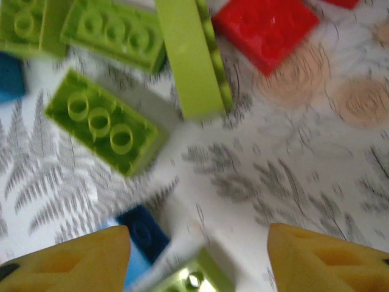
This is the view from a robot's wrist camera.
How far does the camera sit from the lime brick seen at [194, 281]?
12.3 centimetres
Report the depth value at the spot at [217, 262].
13.6 centimetres
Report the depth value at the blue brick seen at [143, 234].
12.6 centimetres
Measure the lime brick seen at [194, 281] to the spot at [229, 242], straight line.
2.8 centimetres
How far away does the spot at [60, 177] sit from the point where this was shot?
15.5 centimetres
